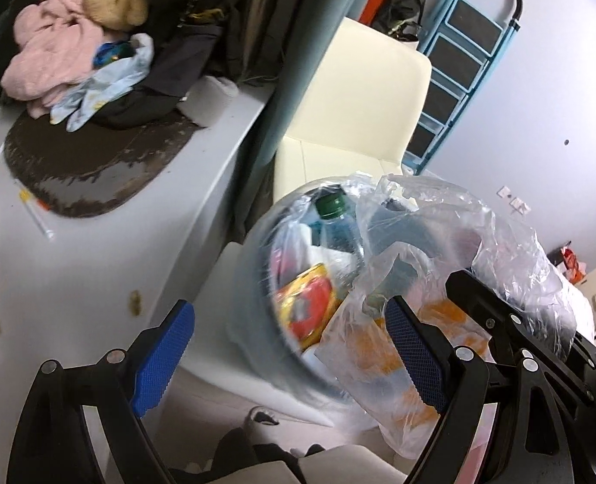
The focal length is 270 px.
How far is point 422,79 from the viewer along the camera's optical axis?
59.6 centimetres

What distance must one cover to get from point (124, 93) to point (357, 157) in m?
0.640

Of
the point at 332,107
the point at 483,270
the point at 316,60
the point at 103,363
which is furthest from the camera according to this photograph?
the point at 332,107

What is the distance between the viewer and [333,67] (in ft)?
1.796

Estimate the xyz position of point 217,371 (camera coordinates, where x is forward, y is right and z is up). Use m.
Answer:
(0.442, -0.150, -0.246)

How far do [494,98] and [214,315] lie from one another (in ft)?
5.537

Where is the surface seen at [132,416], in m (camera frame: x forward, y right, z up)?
(0.046, -0.041, -0.045)

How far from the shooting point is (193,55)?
0.295 metres

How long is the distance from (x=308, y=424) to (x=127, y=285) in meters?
0.786

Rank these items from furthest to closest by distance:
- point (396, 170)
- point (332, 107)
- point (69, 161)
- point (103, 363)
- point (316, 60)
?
point (396, 170), point (332, 107), point (316, 60), point (69, 161), point (103, 363)

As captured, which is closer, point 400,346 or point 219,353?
point 400,346

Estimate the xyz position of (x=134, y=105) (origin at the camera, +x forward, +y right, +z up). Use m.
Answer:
(0.301, -0.243, 0.201)

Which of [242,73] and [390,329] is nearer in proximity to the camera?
[390,329]

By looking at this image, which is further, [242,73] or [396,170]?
[396,170]

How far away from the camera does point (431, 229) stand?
13.7 cm

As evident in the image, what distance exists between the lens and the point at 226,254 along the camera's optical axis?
560 millimetres

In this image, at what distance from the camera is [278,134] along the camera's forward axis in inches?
22.77

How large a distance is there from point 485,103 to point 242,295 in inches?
64.25

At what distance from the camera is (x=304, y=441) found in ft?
2.334

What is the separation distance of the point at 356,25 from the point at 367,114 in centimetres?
26.0

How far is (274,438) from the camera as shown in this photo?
679 mm

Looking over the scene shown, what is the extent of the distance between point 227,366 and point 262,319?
31.9cm

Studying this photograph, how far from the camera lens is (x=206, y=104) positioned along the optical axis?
362mm
